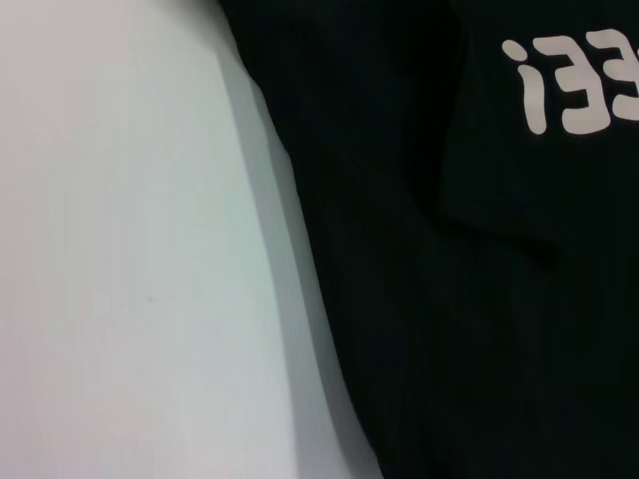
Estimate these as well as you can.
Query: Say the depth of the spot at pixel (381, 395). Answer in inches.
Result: roughly 8.0 inches
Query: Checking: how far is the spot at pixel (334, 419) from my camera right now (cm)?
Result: roughly 20.4 centimeters
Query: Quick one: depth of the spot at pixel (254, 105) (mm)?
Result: roughly 230 millimeters
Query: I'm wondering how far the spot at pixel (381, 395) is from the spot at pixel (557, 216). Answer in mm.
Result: roughly 118 millimeters
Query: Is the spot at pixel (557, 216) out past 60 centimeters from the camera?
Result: no
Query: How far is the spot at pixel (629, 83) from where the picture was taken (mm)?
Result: roughly 316 millimeters
